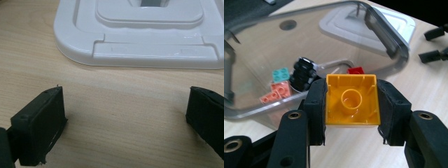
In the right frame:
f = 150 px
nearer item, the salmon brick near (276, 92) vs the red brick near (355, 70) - the salmon brick
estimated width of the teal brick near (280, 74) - 1.3 in
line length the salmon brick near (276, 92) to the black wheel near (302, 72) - 2.3 in
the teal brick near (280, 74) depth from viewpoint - 12.1 in
